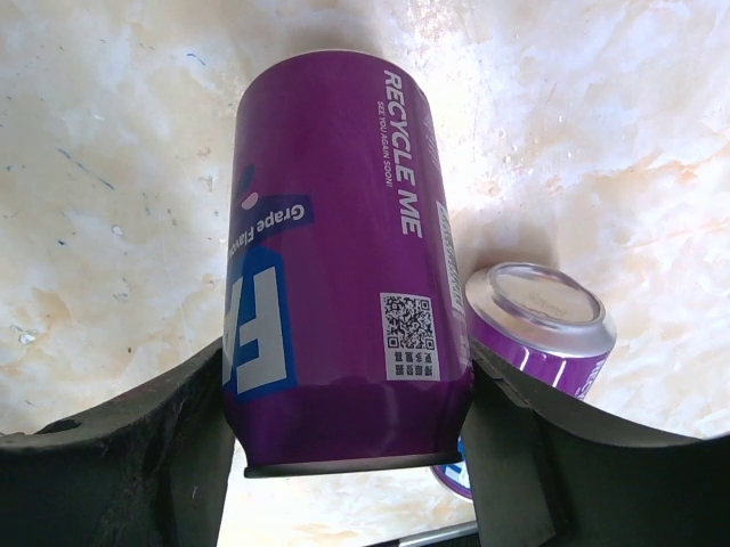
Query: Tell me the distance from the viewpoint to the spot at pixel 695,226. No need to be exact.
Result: 22cm from the camera.
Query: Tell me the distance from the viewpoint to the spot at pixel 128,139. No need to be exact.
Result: 18cm from the camera.
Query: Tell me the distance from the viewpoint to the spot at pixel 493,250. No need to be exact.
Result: 22cm from the camera.
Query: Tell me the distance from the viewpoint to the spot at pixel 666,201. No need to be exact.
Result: 21cm from the camera.
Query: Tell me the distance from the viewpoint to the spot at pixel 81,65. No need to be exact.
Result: 16cm from the camera.
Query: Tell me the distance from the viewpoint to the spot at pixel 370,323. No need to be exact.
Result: 9cm from the camera.
